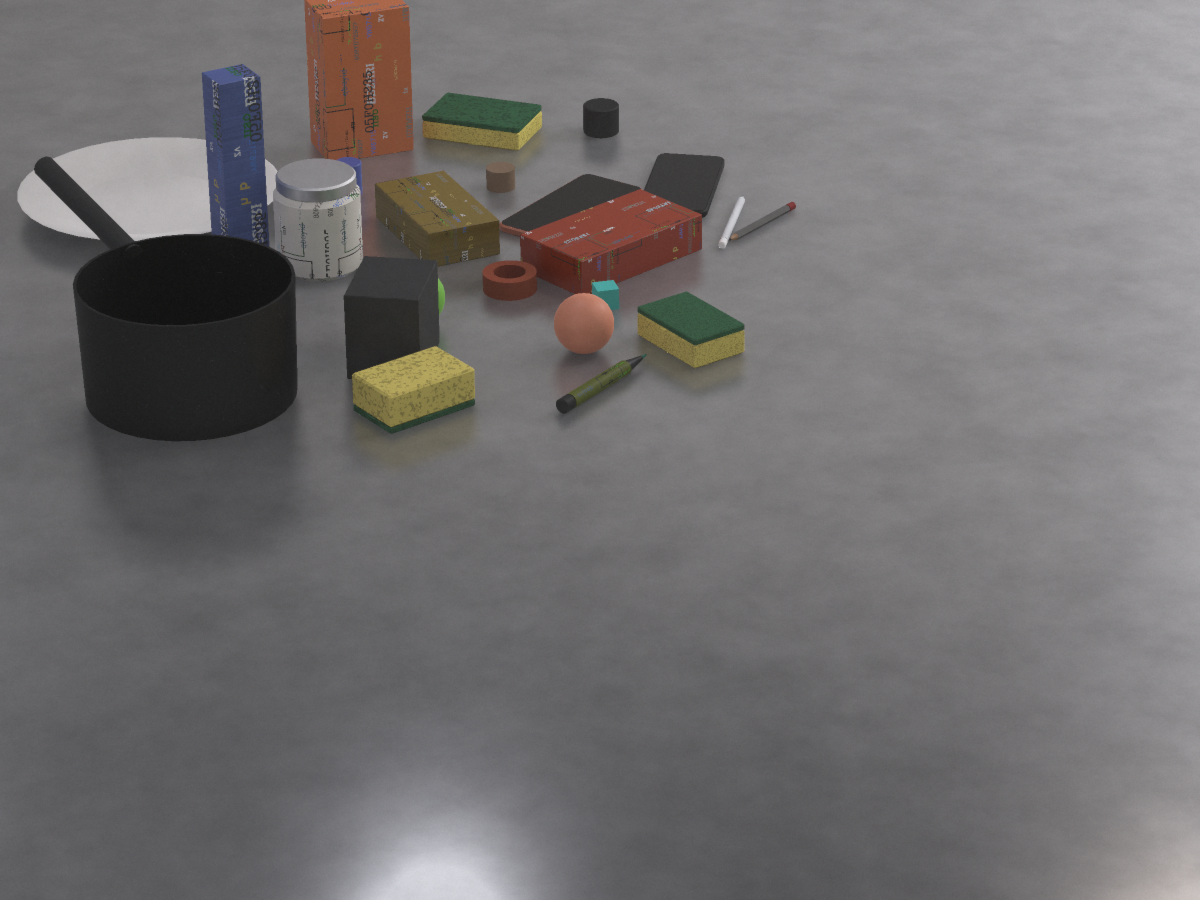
camera proximity the surface at (362,145) vs the marker at (597,384) ... the marker at (597,384)
measured distance the cube at (607,293) to the marker at (597,384) ... 0.18 meters
viewer distance to the surface at (569,340) ... 3.26 meters
the cylinder at (500,177) depth from viewpoint ... 3.62 meters
